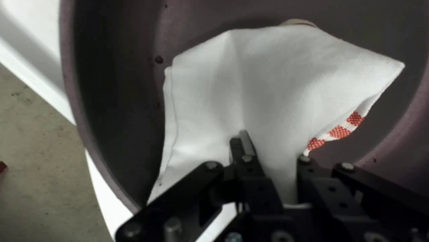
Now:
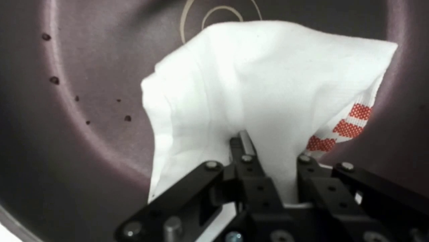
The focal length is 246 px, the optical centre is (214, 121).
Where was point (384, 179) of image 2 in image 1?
on the gripper
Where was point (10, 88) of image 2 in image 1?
[149, 155]
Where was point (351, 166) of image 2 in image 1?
on the gripper
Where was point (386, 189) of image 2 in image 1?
on the gripper
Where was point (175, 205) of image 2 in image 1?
on the gripper
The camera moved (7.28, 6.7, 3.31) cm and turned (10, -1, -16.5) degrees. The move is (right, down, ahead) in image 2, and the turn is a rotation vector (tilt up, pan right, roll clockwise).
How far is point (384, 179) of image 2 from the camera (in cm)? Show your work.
Same point in image 1: it moves with the camera, so can't triangulate
Estimated depth ≈ 10.9 cm
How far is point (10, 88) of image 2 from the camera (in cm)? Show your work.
Same point in image 1: (149, 155)
Lens distortion: small
With the camera's turn undone = (149, 155) rotated by (-10, 1, 16.5) degrees = (138, 179)
Disparity in x = 138 − 10 = 128 px
Pixels from centre = 138 − 214 = -76 px
Depth = (focal length × move right − pixels from centre × move ahead) / disparity = (246 × 7.28 − (-76) × 3.31) / 128 = (1790.88 − (-251.56)) / 128 = 2042.44 / 128 = 16.0 cm
